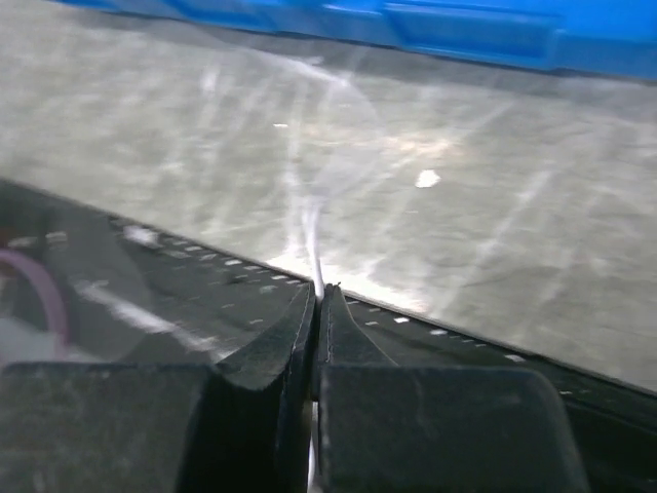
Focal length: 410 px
Estimate the real-world distance between the surface at column 587, row 335 and the surface at column 423, row 455. Report lengths in millimeters. No need to be exact. Tell me briefly. Answer: Around 191 millimetres, point to point.
If you measured straight from the surface at column 413, row 302 to the surface at column 435, row 235 with a ruler, what would you get, in millimeters? No need to be exact. Tell me briefly. Answer: 38 millimetres or so.
Which is further into the scene, the surface at column 435, row 235 or the surface at column 587, row 335? Tell me briefly. Answer: Farther: the surface at column 435, row 235
What's farther from the viewpoint: the surface at column 308, row 76 or the surface at column 546, row 59? Answer in a sentence. Answer: The surface at column 308, row 76 is farther.
Camera distance of the surface at column 413, row 302, in millimeters? No need to be exact. Answer in a sentence. Answer: I'd say 219 millimetres.
